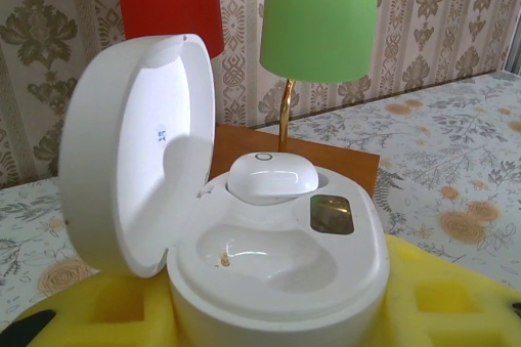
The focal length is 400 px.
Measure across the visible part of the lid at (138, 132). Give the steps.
True span ≈ 3.8 cm
Edges: (118, 272), (152, 37)
Span in the image = √((152 - 118)² + (272 - 37)²) = 237 px
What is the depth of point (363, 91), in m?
0.667
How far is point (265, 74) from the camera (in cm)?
55.9
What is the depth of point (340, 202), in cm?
8.6
